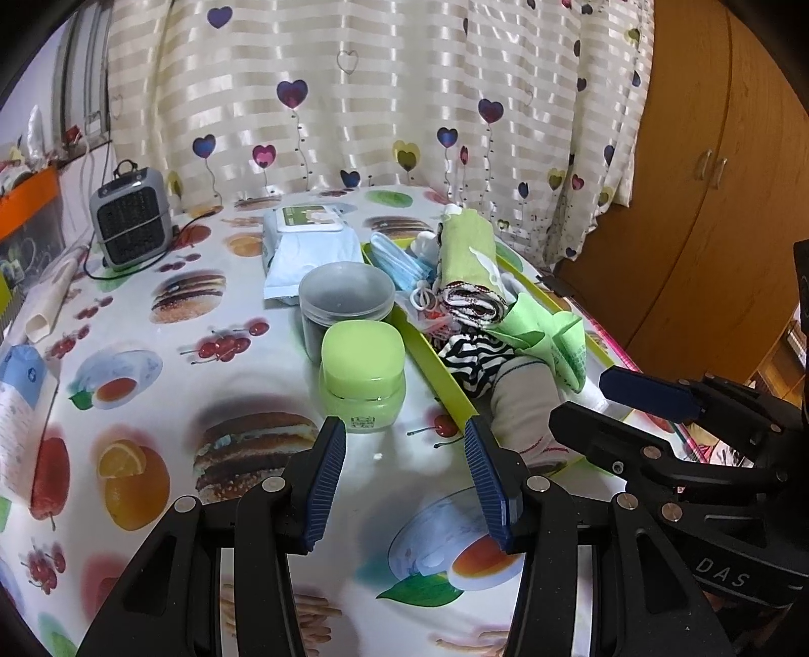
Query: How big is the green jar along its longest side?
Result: 7.0 centimetres
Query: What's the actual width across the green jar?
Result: 4.6 centimetres
